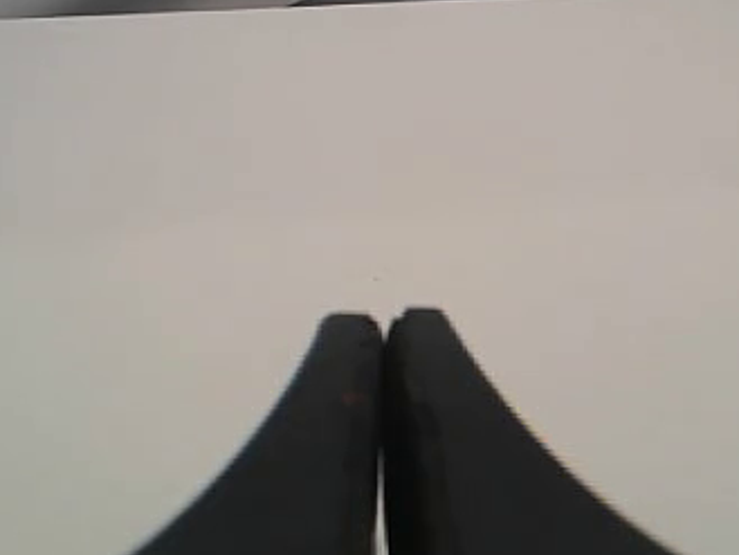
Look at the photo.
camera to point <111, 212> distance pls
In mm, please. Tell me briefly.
Looks like 506 millimeters.
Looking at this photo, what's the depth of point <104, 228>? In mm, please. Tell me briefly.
495 millimeters.
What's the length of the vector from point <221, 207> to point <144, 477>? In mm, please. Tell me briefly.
Best guess: 156 millimeters.
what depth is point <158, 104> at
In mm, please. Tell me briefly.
About 584 millimeters from the camera.
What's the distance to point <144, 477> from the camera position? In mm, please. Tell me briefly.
380 millimeters or so.
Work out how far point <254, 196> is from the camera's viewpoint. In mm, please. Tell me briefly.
It's about 509 millimeters away.
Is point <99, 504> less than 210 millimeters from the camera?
No.
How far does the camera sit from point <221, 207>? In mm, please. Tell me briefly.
Around 502 millimeters.
